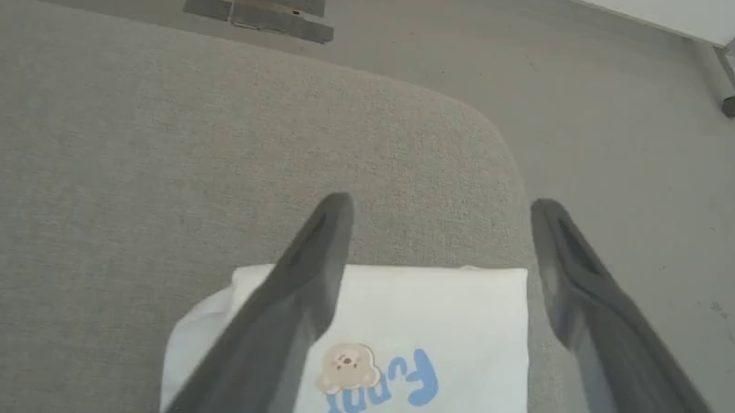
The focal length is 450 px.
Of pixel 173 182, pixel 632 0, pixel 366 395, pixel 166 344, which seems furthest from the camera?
pixel 632 0

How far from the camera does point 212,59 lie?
0.328m

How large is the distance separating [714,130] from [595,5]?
43.7 centimetres

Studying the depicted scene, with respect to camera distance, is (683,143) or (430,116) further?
(683,143)

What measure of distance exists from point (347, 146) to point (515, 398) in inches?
7.41

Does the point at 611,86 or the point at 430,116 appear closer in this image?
the point at 430,116

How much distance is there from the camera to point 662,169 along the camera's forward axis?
91.3cm

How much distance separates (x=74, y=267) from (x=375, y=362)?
155mm

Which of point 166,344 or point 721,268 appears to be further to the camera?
point 721,268

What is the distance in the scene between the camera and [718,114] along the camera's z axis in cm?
104.7

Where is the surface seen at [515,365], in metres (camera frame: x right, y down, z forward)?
(0.074, 0.079, 0.226)

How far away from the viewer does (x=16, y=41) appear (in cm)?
29.6

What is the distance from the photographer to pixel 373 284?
0.215m

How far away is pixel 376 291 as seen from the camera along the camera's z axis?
214mm

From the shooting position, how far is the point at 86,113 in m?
0.282

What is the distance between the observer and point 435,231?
1.012 feet

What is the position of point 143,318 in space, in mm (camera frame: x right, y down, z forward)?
(-107, 54, 238)

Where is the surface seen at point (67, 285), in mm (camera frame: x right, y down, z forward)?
(-142, 37, 236)

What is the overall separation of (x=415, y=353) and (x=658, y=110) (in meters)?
1.081

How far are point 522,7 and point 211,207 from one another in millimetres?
1044

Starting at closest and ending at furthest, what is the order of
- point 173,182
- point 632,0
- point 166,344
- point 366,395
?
point 366,395 → point 166,344 → point 173,182 → point 632,0

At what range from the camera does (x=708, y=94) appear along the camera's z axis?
42.53 inches

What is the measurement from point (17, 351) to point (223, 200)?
11.2cm
